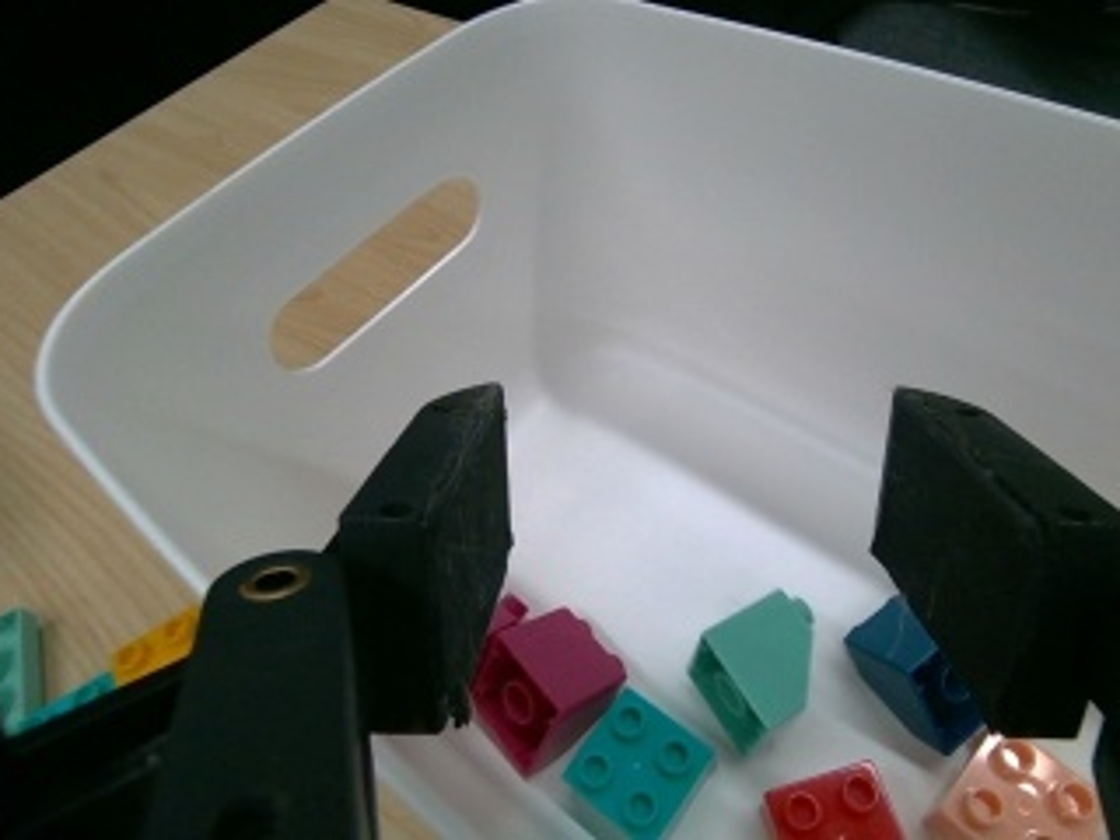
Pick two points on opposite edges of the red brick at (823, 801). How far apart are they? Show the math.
Real size ≈ 3.2 cm
Edge pixels: (764, 801), (887, 801)
Size in the image = 887 − 764 = 123 px
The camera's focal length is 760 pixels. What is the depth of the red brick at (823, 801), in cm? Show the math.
Distance = focal length × real size / size in the image = 760 × 3.2 / 123 = 19.8 cm
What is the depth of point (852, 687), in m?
0.238
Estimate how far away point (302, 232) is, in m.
0.204
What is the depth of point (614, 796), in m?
0.205
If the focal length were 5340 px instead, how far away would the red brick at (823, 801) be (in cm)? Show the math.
Distance = focal length × real size / size in the image = 5340 × 3.2 / 123 = 138.9 cm
